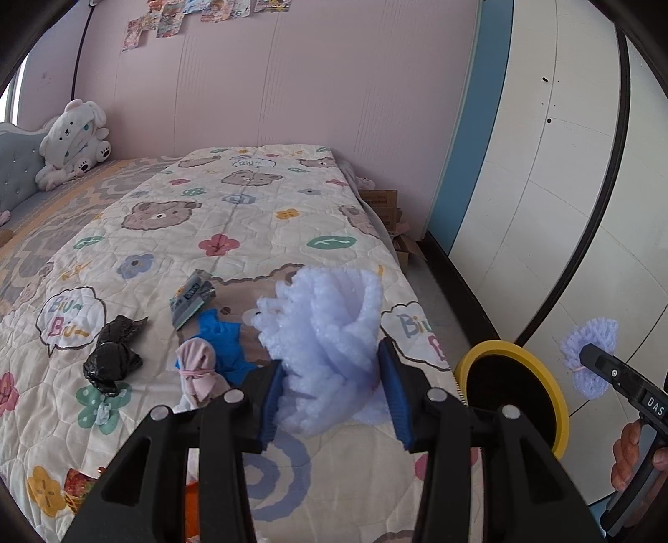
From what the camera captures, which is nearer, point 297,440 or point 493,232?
point 297,440

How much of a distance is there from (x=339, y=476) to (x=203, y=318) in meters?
0.245

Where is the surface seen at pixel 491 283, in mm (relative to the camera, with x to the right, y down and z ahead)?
(738, -2, 1044)

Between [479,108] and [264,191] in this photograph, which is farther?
[479,108]

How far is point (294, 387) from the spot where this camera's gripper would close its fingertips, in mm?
47

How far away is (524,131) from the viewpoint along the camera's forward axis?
2.467 feet

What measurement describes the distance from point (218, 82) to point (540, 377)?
1.937 meters

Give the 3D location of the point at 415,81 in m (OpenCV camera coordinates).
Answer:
(0.492, -1.226, 1.136)

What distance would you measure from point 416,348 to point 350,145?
4.667ft

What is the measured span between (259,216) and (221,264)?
0.225 m

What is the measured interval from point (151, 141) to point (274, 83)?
937 mm

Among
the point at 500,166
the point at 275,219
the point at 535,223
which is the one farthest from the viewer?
the point at 500,166

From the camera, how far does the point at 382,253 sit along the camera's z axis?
54.1 cm

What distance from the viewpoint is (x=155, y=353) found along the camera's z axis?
0.256 meters

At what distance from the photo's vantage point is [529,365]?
0.386 metres

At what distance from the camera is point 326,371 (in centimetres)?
8.6

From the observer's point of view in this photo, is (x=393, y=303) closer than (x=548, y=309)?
Yes

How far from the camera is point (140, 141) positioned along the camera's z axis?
120.8 cm

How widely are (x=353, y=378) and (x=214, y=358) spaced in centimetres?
18.9

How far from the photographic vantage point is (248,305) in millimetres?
351

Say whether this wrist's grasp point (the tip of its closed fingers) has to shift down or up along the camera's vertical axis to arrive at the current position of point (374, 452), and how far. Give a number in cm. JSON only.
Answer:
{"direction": "down", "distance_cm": 13.1}

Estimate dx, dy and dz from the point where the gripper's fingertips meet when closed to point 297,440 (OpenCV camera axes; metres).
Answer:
(-0.035, 0.115, 0.081)

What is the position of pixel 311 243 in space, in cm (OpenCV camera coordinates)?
(-4.7, -8.4, 52.1)

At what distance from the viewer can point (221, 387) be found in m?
0.223

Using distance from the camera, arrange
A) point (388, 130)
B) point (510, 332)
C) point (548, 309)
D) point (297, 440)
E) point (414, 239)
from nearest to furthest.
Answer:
point (297, 440), point (548, 309), point (510, 332), point (388, 130), point (414, 239)

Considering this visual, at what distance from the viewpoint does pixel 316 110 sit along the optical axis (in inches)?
49.81

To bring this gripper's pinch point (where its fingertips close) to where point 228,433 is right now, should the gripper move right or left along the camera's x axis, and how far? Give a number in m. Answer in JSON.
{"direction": "left", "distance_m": 0.027}
